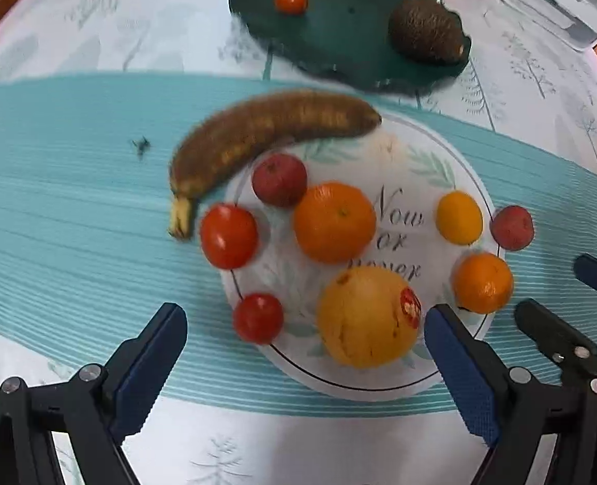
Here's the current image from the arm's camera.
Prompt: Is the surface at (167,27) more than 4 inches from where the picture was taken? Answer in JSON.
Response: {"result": true}

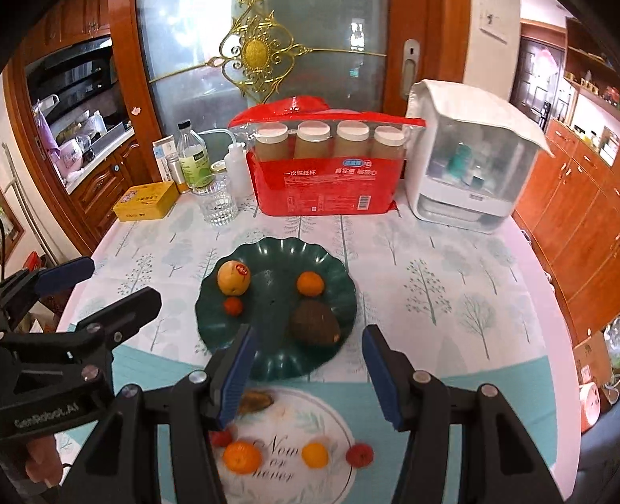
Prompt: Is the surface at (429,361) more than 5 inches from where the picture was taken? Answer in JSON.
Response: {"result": true}

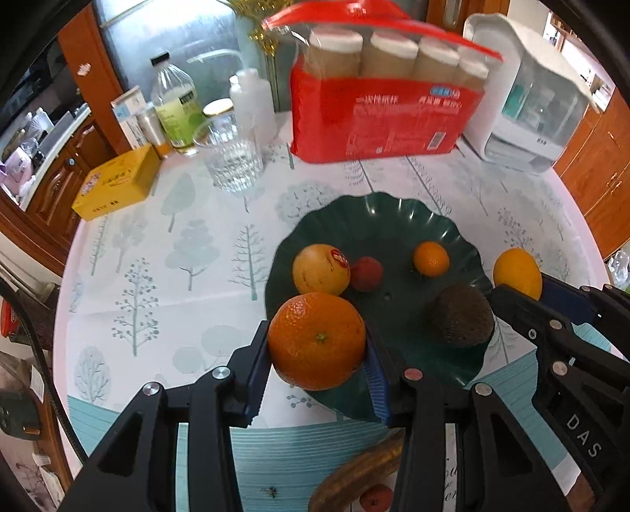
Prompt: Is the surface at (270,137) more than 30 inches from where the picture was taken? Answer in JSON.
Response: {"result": false}

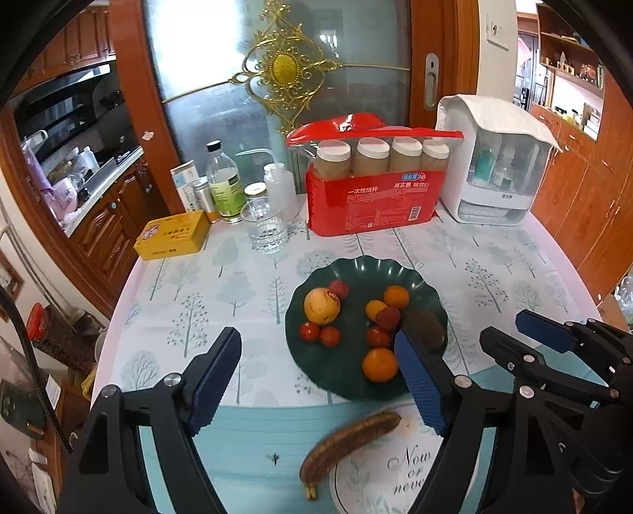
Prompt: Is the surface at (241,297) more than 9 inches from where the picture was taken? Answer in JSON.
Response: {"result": true}

